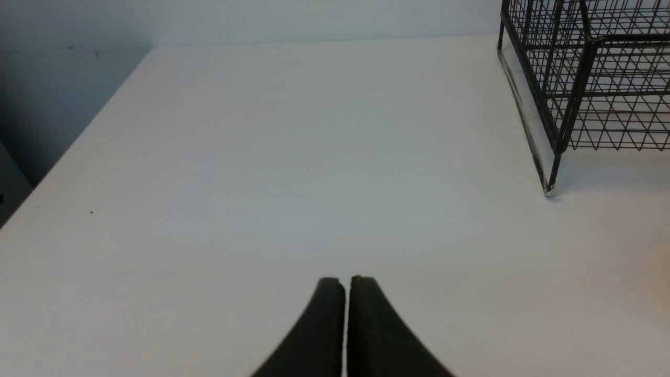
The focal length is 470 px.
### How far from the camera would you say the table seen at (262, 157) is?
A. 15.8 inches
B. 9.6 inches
A

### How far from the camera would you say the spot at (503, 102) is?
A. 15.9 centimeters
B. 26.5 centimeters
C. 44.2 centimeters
C

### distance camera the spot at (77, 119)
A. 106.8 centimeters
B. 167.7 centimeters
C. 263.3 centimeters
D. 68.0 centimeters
D

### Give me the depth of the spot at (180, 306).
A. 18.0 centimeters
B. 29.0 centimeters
B

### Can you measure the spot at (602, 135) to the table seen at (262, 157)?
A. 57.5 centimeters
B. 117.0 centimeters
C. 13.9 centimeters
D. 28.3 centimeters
D

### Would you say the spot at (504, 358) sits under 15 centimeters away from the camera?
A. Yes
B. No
B

